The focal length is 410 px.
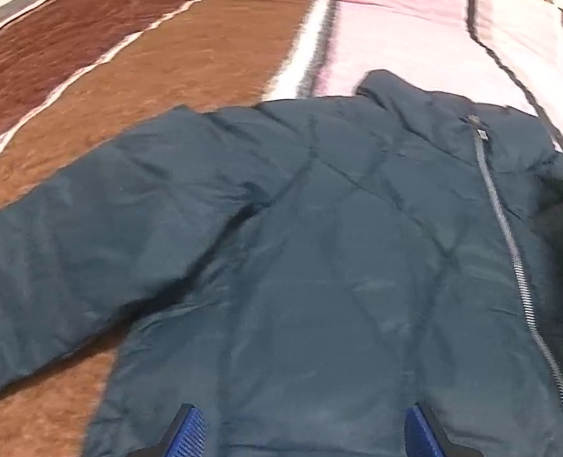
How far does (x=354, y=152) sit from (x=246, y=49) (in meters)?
0.33

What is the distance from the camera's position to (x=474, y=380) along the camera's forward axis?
18.9 cm

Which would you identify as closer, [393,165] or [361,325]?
[361,325]

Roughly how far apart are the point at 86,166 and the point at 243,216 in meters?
0.13

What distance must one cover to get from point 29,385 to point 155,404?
3.55 inches

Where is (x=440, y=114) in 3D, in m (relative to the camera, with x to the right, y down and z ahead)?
(0.160, -0.124, 0.390)

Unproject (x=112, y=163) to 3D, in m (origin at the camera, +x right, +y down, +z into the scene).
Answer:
(-0.121, -0.051, 0.276)

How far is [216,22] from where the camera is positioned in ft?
2.30

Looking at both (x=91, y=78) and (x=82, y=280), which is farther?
(x=91, y=78)

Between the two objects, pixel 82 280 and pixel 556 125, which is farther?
pixel 556 125

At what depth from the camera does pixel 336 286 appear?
229 millimetres

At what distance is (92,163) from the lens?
282mm

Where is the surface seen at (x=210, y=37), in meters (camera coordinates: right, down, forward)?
(-0.116, -0.320, 0.617)

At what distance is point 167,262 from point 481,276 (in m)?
0.20

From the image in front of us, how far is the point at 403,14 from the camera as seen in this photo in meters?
0.92

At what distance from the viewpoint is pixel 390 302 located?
0.23 metres

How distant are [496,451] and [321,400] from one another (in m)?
0.09

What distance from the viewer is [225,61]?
0.53 m

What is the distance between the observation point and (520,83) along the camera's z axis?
2.139 feet

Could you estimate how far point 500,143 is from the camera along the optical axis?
383 millimetres

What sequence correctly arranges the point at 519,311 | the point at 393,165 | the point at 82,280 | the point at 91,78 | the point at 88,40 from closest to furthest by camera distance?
the point at 82,280 → the point at 519,311 → the point at 393,165 → the point at 91,78 → the point at 88,40

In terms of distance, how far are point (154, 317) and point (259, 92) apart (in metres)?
0.32

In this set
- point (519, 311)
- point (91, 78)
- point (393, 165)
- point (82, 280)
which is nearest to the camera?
point (82, 280)
